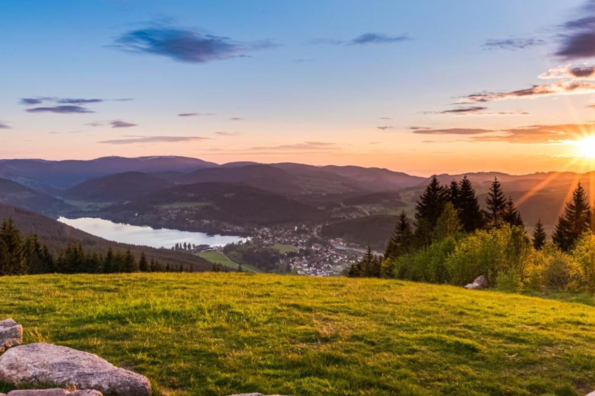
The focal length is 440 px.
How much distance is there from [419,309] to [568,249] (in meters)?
60.9

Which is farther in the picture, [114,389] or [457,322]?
[457,322]

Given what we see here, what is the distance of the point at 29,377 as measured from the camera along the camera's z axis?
8844 millimetres

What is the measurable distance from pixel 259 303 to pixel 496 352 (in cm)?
964

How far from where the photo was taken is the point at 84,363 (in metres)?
9.53

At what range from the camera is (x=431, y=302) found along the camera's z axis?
22.2 m

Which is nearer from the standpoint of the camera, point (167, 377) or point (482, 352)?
point (167, 377)

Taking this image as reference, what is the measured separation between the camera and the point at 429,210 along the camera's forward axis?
231 ft

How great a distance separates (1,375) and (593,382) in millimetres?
14431

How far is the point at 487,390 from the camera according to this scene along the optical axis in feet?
37.1

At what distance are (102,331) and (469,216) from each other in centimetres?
6763

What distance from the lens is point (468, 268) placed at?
146ft

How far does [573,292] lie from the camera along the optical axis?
33227mm

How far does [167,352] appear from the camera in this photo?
1223 centimetres

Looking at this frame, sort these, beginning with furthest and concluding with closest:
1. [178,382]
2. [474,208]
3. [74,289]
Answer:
[474,208] → [74,289] → [178,382]

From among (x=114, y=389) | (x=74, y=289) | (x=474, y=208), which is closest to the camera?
(x=114, y=389)

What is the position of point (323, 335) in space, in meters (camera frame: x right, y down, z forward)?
(0.86, 4.56, 14.76)

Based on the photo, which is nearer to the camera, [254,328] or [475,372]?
[475,372]

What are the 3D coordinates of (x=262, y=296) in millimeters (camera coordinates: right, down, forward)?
(-1674, 4792, 21619)

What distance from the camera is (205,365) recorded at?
37.6 ft

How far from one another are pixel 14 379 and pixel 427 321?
14001 millimetres

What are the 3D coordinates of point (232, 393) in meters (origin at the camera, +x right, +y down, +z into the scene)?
(-1.46, 4.42, 10.11)

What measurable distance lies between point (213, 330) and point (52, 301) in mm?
8144
